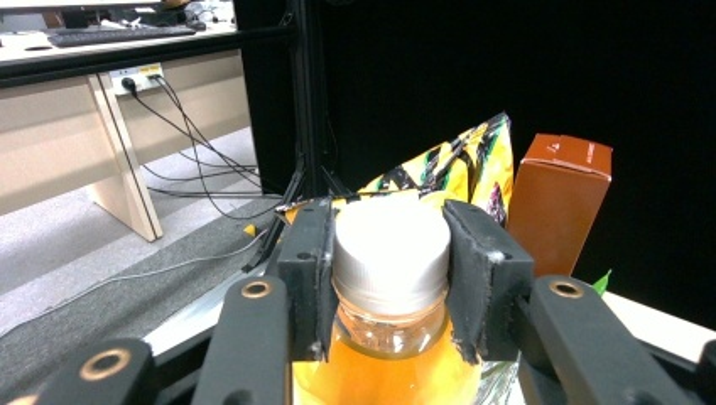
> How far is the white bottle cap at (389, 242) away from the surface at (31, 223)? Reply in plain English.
Roughly 204.8 cm in a straight line.
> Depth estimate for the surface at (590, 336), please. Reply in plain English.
Roughly 5.6 cm.
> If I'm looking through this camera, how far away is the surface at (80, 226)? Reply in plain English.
The surface at (80, 226) sits about 154.8 cm away.
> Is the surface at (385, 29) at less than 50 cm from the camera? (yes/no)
No.
